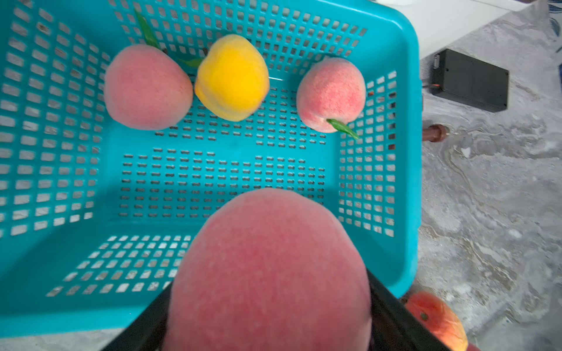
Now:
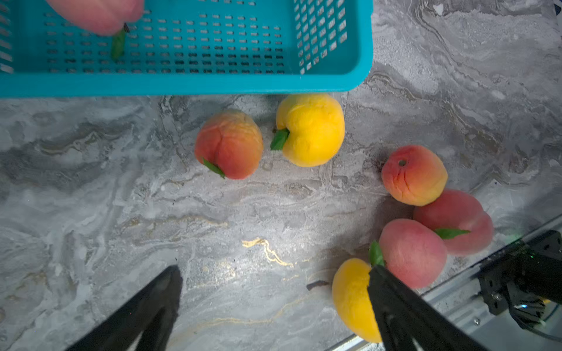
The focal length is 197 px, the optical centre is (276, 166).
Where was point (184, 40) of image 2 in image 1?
[239, 180]
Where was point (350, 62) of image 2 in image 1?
[394, 262]
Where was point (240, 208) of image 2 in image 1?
hidden
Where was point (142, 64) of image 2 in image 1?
[199, 201]
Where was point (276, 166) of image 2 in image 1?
hidden
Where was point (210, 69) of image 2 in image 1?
hidden
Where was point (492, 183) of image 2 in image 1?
[504, 321]
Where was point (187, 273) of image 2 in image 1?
out of view
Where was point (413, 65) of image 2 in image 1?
[438, 204]
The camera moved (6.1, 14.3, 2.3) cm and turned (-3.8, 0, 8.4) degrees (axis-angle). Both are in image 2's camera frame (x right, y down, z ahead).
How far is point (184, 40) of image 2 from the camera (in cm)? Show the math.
In image 1: (239, 180)
Lens distortion: small, but non-square pixels can throw off triangulation
Depth by eye: about 22.8 cm
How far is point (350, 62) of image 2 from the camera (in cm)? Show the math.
In image 1: (394, 262)
Lens distortion: small, but non-square pixels can throw off triangulation
Depth by eye: about 17.3 cm
